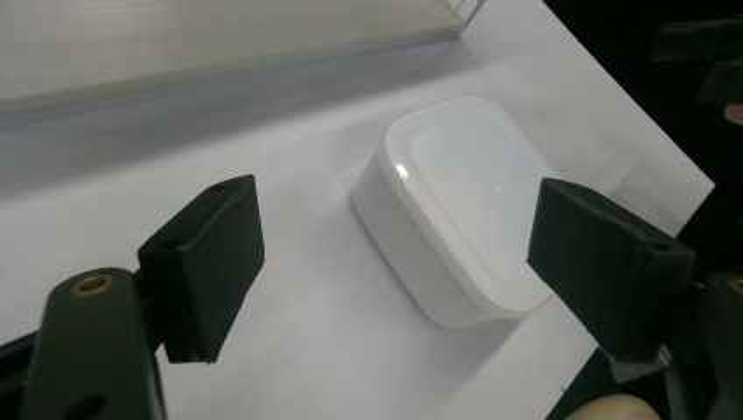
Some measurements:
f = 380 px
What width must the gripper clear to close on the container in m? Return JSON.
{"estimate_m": 0.120}

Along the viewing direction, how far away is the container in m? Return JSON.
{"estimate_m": 0.198}

